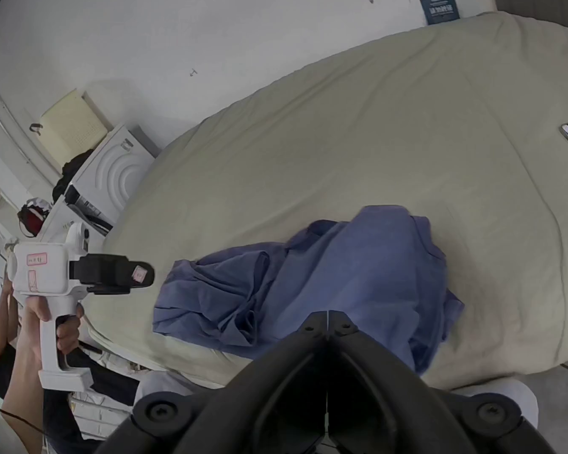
Need depth of point 516,116 from the camera. Give it in mm.
Somewhere near 229 millimetres.
Is point 358,96 or is point 506,207 the farther one from the camera?
My answer is point 358,96.
Report the depth difference of point 266,41 with respect to point 418,173. Give it in mm.
Estimated 659 millimetres.
